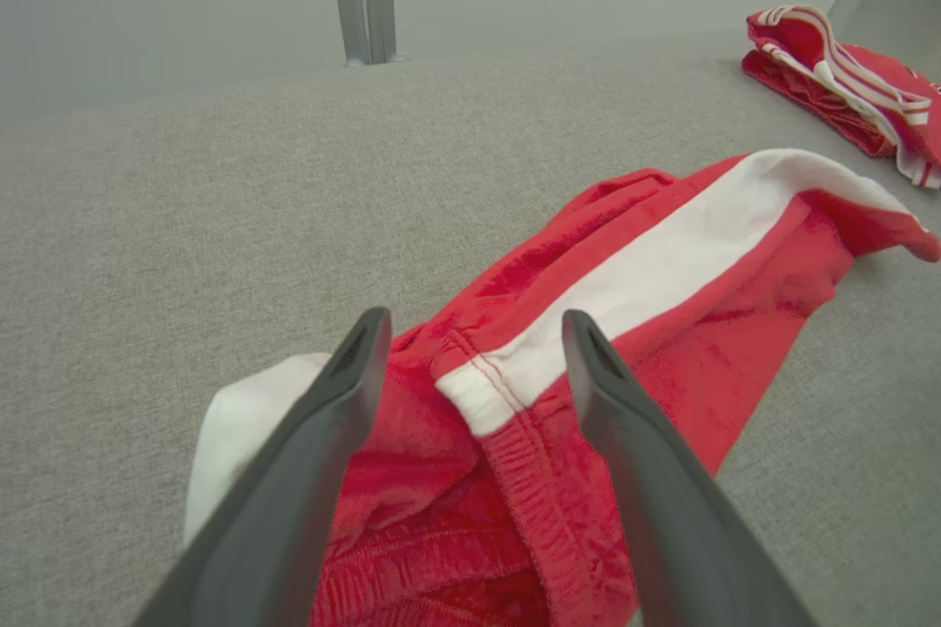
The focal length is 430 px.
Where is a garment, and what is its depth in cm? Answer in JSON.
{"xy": [910, 118], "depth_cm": 28.2}
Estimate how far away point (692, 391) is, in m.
0.181
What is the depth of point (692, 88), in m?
0.352
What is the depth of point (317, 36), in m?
0.575
